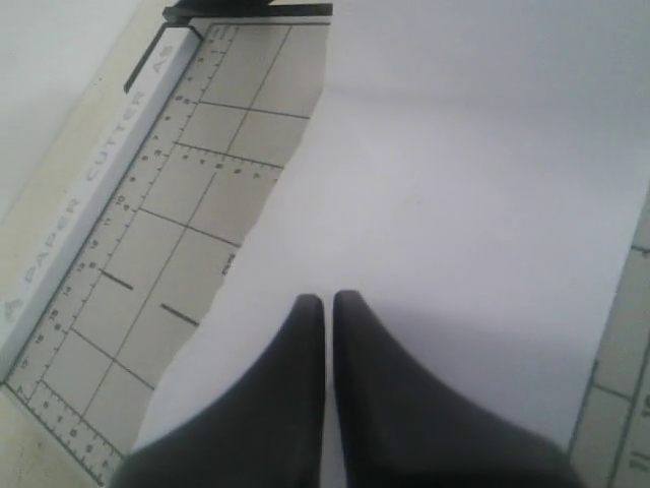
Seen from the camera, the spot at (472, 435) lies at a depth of 6.2 centimeters.
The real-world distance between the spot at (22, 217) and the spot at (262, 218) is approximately 21.9 centimeters.
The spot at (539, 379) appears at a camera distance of 10.6 centimeters.
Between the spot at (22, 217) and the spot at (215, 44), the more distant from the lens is the spot at (22, 217).
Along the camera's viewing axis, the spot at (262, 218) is 16.2 centimeters out.
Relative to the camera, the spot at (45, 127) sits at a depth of 33.2 centimeters.
